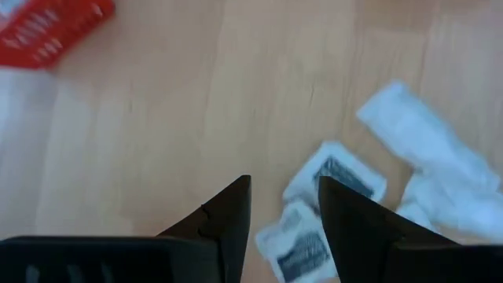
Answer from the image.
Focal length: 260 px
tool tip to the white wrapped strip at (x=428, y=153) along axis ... 2.5 inches
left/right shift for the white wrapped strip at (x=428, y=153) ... right 4.3 inches
